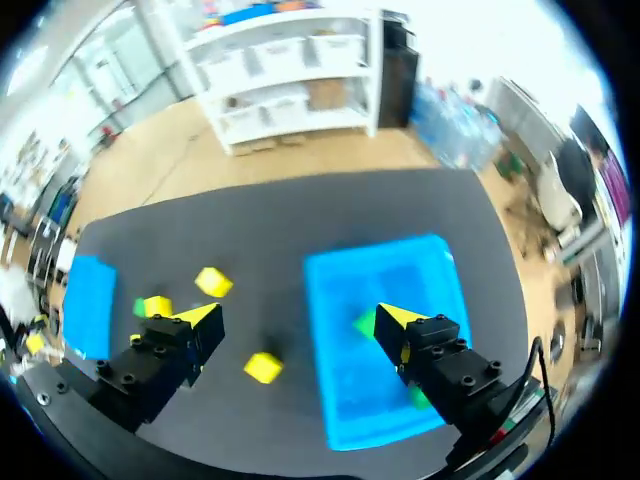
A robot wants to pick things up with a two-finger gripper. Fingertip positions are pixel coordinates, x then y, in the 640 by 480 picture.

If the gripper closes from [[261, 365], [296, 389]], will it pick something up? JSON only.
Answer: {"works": false, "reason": "finger_hits_object"}

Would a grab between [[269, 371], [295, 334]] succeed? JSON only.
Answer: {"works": false, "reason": "finger_hits_object"}

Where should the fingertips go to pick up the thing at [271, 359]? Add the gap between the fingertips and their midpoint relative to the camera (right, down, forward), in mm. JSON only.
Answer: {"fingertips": [[250, 353], [284, 378]], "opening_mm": 57, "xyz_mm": [-54, 175, 236]}

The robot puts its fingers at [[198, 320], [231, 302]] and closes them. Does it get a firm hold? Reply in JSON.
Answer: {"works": false, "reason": "misses"}

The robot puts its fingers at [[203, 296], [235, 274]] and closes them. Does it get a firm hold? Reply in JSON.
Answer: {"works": true}

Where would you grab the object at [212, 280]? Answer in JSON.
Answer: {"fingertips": [[202, 301], [233, 267]]}

